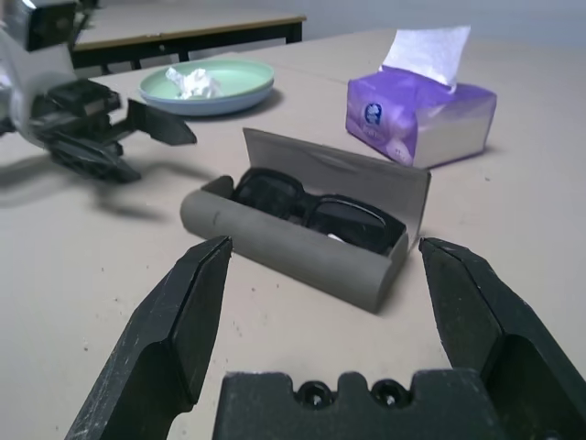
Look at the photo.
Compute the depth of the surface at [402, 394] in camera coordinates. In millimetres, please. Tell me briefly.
Around 60 millimeters.
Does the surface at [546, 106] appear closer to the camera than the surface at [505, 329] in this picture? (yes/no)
No
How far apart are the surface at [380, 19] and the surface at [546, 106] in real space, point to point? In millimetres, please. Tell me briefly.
About 1282 millimeters.
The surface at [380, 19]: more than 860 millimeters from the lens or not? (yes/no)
Yes
